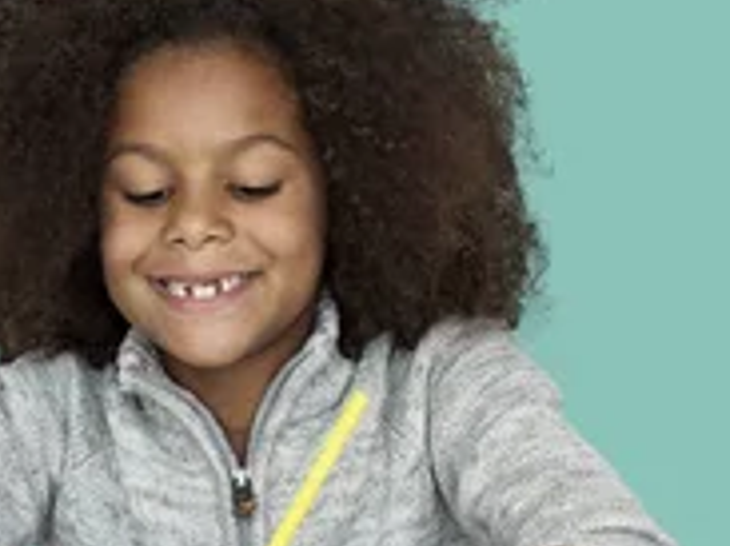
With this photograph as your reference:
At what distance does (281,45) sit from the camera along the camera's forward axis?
1.67m

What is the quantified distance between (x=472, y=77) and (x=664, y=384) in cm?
51

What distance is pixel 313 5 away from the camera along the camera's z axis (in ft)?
5.47

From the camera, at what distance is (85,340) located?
1736 mm

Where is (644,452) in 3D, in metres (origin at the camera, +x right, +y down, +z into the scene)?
(0.21, 0.14, 2.17)

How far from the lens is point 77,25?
1.68 metres

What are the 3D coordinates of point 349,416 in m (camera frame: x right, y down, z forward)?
(-0.01, 0.07, 1.32)

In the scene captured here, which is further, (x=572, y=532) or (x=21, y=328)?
(x=21, y=328)

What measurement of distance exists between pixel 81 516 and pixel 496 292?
285 mm

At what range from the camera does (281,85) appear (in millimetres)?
1658

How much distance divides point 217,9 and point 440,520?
1.07 feet

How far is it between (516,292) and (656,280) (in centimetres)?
40

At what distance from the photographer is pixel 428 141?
167 centimetres

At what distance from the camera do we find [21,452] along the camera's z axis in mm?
1660

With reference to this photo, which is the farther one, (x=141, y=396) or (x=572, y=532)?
(x=141, y=396)

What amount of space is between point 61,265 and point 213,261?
138mm

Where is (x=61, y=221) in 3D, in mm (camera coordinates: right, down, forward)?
(-180, -31, 1685)

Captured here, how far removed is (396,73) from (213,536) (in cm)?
29

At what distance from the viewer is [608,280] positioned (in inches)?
84.3

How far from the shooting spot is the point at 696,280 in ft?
7.00

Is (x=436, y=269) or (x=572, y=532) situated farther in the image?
(x=436, y=269)
